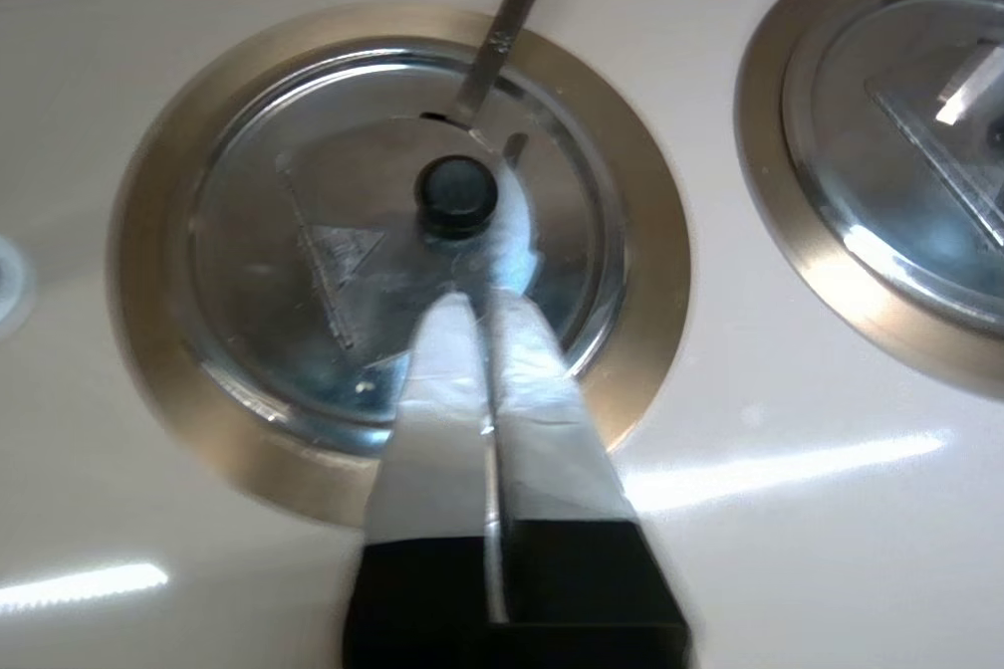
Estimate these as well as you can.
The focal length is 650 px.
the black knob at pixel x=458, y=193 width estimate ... 42 millimeters
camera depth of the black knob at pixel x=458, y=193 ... 334 millimeters
